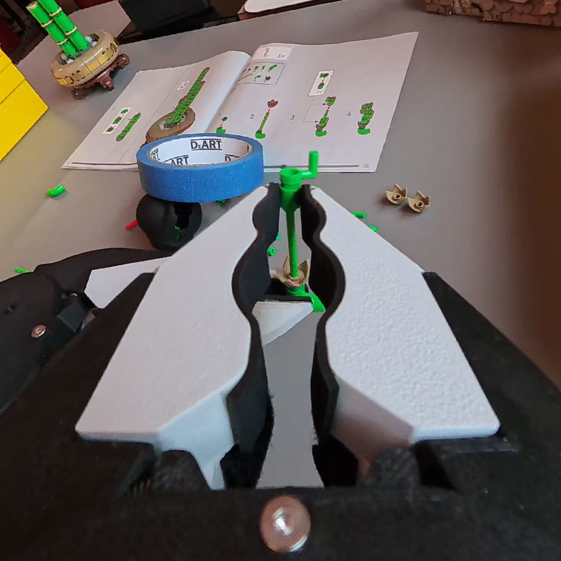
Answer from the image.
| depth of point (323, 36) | 0.431 m |
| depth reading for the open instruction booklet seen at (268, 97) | 0.403 m |
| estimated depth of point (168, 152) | 0.354 m |
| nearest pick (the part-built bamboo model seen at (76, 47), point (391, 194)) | point (391, 194) |
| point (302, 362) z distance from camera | 0.258 m |
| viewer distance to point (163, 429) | 0.068 m |
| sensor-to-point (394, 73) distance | 0.354 m |
